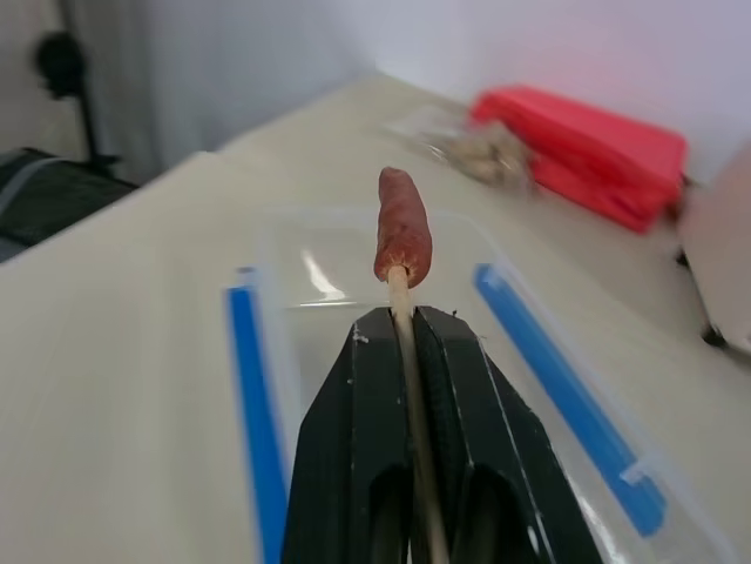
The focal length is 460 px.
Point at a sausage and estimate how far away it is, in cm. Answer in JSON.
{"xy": [405, 243], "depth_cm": 12.0}
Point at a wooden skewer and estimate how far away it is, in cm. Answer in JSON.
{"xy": [426, 487], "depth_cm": 6.6}
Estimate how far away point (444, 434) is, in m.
0.065
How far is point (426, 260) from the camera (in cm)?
12.0
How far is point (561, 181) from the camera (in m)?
0.513
